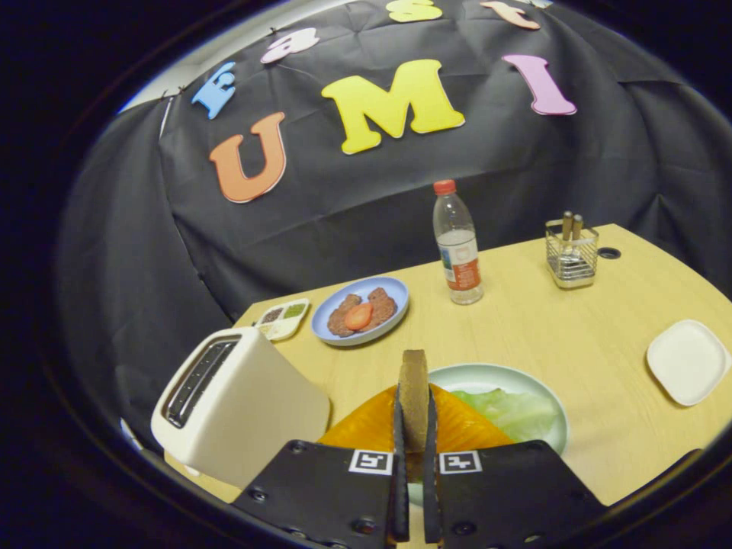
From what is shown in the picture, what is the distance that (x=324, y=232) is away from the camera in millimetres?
761

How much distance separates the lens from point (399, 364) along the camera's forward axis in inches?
13.45

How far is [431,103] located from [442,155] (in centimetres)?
20.1

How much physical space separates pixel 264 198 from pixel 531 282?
803 millimetres

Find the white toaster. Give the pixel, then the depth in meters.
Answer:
(240, 403), 0.163 meters

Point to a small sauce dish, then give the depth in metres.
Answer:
[280,318], 0.592 metres

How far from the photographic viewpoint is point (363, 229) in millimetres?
733

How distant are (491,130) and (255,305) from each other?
97.9 cm

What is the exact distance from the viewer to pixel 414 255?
73.7cm

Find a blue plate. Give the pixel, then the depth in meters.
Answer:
(329, 332), 0.466 meters

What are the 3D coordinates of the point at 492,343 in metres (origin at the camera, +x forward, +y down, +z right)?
(0.302, 0.114, 0.176)

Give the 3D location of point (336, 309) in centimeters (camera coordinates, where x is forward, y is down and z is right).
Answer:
(52.5, 8.5, -6.5)

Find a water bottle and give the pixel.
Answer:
(457, 244)

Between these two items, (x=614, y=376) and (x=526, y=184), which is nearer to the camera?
(x=614, y=376)

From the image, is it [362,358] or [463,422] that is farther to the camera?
[362,358]

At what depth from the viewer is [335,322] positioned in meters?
0.481

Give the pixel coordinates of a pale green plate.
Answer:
(492, 371)

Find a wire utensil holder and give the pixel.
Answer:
(571, 255)

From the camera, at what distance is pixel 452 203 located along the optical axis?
1.112ft

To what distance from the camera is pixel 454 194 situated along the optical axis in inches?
13.26

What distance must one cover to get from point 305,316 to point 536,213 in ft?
2.407

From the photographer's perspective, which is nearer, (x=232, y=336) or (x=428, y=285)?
(x=232, y=336)

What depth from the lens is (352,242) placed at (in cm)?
75.9
